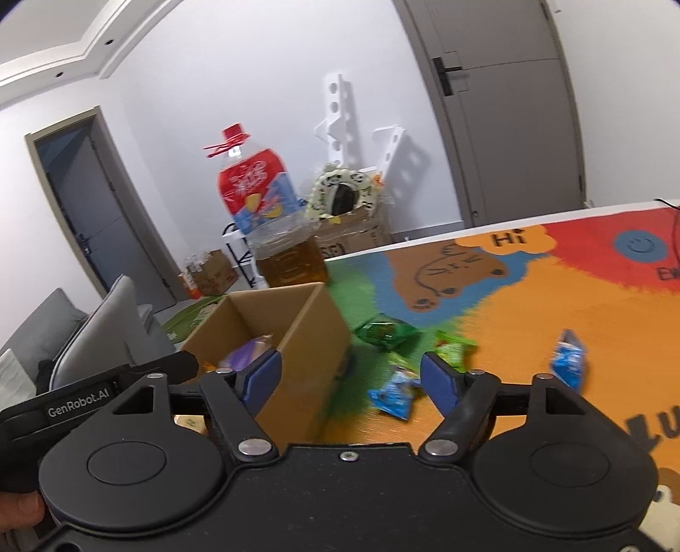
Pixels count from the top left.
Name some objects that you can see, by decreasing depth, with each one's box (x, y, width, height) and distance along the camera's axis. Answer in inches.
- cardboard box: [187, 250, 51, 46], 96.3 in
- grey door: [39, 129, 137, 183], 92.0 in
- cardboard box: [316, 206, 76, 53], 68.1 in
- white plastic bracket: [314, 73, 33, 92], 63.8 in
- white plastic bracket: [361, 126, 45, 54], 63.8 in
- grey door: [404, 0, 179, 225], 52.7 in
- grey chair: [49, 275, 126, 115], 17.6 in
- large plastic oil bottle: [206, 124, 122, 163], 16.7 in
- dark green snack packet: [354, 313, 64, 37], 13.1 in
- purple snack packet: [218, 335, 54, 37], 12.2 in
- cardboard box: [182, 283, 168, 168], 11.1 in
- bright green snack packet: [435, 330, 42, 43], 11.0 in
- blue snack packet: [368, 352, 53, 69], 10.4 in
- blue snack packet: [551, 330, 35, 63], 8.1 in

